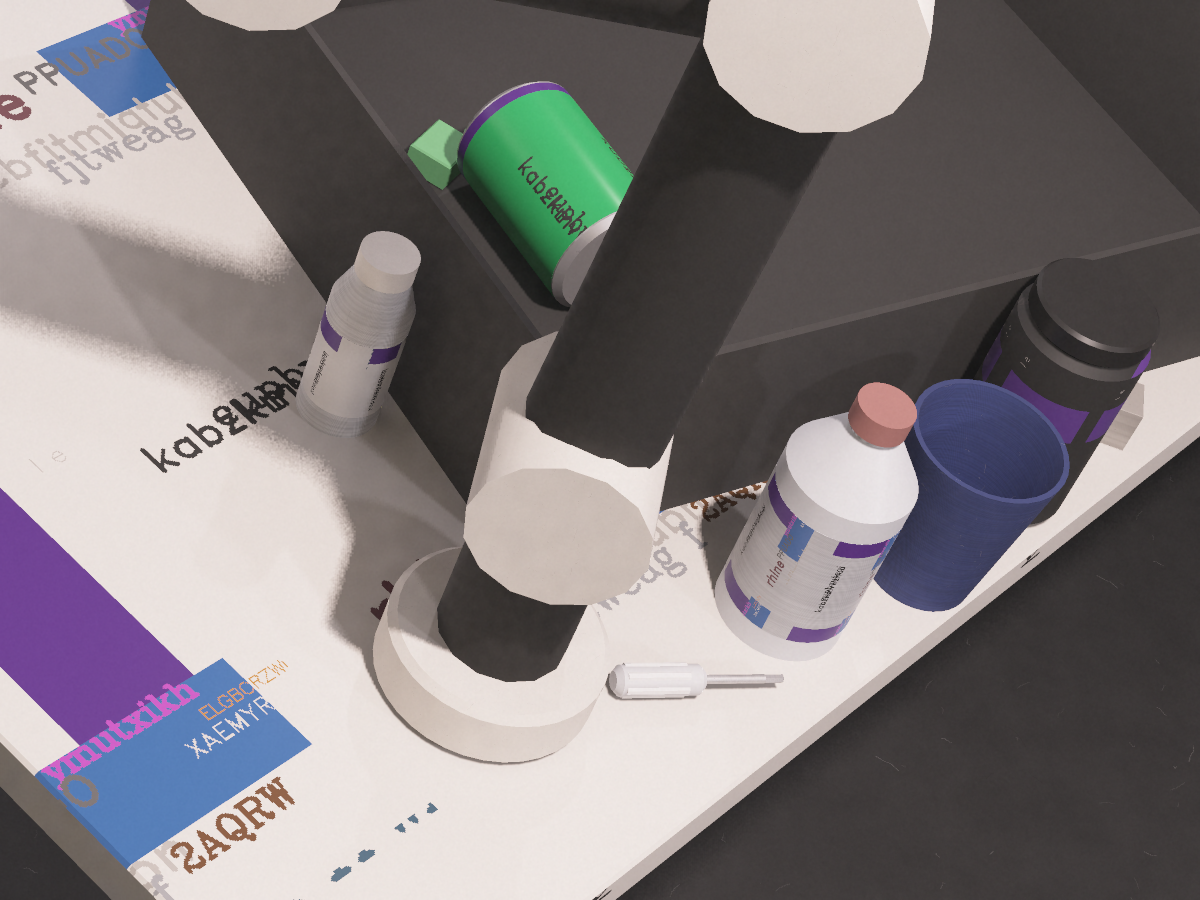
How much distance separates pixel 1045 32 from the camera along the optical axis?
191.0cm

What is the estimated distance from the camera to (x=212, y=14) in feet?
3.679

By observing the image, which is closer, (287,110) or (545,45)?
(287,110)

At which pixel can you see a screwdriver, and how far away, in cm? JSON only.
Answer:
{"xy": [673, 679], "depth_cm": 141.3}

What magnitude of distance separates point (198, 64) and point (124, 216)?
109 mm

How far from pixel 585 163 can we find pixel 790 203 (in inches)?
16.47

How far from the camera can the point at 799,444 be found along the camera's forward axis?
140.9cm

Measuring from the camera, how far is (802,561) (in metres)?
1.418

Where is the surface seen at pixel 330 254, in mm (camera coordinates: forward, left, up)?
(1527, 140, 102)

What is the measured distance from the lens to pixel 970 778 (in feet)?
8.745

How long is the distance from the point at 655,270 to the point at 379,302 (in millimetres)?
275

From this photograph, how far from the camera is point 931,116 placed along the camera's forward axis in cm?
181.9

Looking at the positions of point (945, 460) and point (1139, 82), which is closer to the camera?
point (945, 460)

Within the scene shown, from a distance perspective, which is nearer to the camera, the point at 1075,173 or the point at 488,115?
the point at 488,115

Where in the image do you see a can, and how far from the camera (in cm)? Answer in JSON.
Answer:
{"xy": [545, 180], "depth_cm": 156.1}

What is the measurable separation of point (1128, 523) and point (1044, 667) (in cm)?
25.1

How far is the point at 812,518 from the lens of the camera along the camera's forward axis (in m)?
1.400

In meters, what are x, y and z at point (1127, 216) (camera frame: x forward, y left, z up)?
(1.810, -0.326, 0.144)

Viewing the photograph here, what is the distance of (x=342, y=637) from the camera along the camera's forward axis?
138.8 cm
